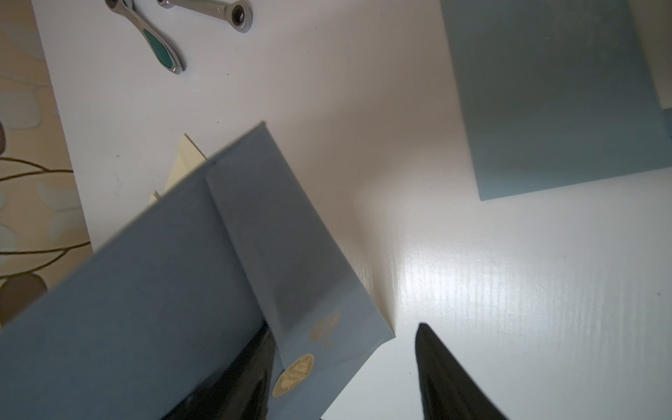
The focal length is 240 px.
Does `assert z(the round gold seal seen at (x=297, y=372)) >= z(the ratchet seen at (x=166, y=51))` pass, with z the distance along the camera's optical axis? No
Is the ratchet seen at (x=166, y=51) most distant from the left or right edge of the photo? Right
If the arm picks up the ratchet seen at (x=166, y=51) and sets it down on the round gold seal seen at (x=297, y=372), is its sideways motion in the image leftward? No
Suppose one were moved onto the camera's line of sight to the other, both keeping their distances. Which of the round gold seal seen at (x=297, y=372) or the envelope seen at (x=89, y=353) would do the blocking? The envelope
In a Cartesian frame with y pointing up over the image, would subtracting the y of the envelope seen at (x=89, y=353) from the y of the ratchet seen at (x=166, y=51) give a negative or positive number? Positive
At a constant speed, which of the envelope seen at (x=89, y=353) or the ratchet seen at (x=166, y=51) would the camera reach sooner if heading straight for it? The envelope
